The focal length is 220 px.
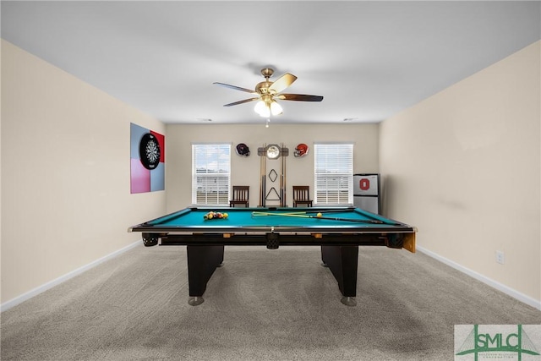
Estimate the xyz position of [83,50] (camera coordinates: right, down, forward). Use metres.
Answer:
(-1.86, -1.30, 2.22)

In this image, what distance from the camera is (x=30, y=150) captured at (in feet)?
7.47

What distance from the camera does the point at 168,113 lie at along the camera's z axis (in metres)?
4.40

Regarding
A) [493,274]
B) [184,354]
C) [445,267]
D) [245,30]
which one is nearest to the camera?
[184,354]

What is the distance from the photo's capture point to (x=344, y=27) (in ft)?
6.19

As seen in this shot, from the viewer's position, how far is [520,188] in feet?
7.44

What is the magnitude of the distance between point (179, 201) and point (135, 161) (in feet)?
5.04

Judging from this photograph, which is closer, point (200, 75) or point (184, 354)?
point (184, 354)

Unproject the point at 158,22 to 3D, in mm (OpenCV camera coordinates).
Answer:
(-916, -1292, 1823)

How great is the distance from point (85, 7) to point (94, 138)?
1.96m

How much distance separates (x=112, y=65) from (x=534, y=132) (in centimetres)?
442

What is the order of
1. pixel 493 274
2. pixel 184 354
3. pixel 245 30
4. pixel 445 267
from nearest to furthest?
pixel 184 354, pixel 245 30, pixel 493 274, pixel 445 267

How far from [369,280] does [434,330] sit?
0.89m

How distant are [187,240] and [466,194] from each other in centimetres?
342

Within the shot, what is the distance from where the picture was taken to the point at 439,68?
2.60 meters

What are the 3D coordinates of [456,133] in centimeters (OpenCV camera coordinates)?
(253, -65, 304)

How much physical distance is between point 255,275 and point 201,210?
110 centimetres

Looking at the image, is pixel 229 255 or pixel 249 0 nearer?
pixel 249 0

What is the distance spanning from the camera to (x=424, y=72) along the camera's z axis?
2695 mm

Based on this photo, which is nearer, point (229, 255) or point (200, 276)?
point (200, 276)

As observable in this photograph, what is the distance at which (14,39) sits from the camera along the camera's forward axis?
2064 millimetres

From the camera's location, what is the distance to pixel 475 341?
166 cm

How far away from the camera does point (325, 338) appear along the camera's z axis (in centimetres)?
169
